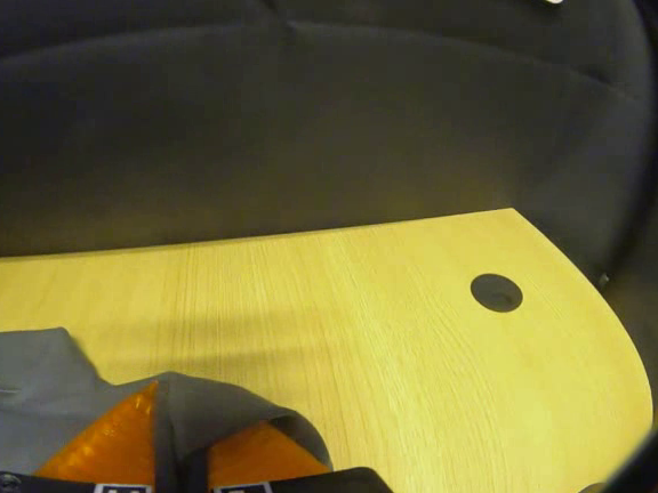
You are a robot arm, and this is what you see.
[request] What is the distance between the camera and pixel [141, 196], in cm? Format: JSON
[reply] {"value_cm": 28.0}
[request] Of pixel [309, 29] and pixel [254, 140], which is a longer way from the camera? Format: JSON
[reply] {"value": "pixel [254, 140]"}
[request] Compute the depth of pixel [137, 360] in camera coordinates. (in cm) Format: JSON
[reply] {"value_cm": 23.1}
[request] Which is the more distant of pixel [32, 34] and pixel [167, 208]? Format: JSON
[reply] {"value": "pixel [167, 208]"}
